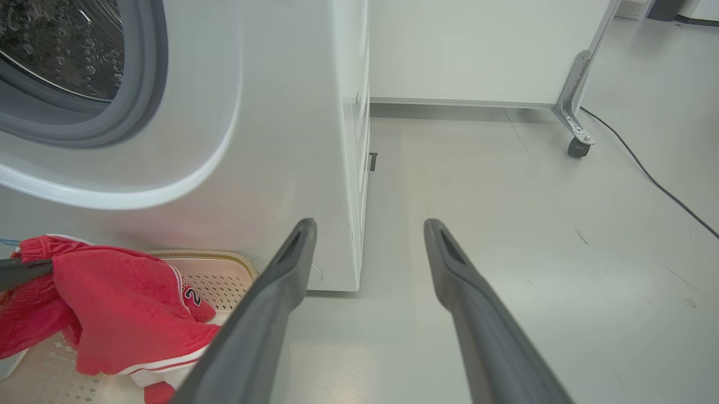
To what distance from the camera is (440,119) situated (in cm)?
88.8

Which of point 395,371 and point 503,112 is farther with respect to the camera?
point 503,112

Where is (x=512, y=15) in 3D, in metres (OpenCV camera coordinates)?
(0.370, -0.442, 0.638)

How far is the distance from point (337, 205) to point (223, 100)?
142mm

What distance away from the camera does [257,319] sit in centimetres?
6.4

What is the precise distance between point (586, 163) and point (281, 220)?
809 millimetres

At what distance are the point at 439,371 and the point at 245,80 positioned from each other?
1.381 ft

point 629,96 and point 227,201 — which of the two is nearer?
point 227,201

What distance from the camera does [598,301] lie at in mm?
445

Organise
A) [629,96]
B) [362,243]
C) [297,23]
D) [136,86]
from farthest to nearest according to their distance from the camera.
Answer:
[629,96], [362,243], [136,86], [297,23]

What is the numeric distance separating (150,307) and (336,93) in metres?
0.273

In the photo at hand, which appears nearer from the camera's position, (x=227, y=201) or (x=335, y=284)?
(x=227, y=201)

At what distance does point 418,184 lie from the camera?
2.181 feet

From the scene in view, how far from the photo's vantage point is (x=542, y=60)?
2.312 ft

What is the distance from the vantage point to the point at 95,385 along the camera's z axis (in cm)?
34.4

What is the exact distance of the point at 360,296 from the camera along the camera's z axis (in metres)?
0.461

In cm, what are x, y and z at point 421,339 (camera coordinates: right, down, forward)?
(9.5, 20.9, 41.1)

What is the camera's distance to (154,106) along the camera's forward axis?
23.6cm

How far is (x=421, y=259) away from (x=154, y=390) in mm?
425

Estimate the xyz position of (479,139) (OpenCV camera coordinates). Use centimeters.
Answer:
(35.8, -17.9, 80.2)

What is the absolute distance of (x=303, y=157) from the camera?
9.77 inches

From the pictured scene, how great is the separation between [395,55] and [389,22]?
0.272 feet

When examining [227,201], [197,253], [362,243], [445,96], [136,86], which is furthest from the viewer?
[445,96]
